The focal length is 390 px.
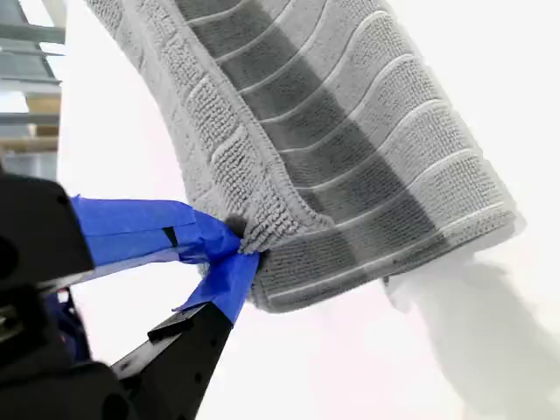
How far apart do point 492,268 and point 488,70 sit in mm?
85

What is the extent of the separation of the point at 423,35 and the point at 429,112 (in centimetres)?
4.5

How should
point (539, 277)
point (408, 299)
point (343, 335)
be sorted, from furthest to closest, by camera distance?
point (343, 335) → point (408, 299) → point (539, 277)

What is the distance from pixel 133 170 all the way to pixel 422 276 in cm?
38.5

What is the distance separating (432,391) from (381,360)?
0.099 ft

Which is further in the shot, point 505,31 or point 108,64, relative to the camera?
point 108,64

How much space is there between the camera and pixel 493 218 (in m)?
0.155

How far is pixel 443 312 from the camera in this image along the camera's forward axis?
0.193m

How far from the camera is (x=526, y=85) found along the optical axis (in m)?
0.159

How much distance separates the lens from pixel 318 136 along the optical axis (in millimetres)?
207

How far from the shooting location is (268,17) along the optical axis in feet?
0.759

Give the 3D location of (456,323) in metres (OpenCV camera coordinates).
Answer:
(0.082, 0.054, 0.188)

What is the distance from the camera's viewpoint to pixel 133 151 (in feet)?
1.543

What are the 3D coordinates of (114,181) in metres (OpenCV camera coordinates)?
(-0.229, -0.038, 0.537)

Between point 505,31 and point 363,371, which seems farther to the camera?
point 363,371

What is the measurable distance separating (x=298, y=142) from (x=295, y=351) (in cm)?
14.8

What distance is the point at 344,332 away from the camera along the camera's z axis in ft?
0.783

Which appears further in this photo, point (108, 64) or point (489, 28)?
point (108, 64)

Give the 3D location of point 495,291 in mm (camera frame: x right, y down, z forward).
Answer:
(93, 36, 174)

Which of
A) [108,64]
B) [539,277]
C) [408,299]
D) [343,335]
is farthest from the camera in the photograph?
[108,64]

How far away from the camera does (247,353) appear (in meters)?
0.318

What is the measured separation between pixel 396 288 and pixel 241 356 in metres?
0.169

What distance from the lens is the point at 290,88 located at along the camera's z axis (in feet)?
0.721
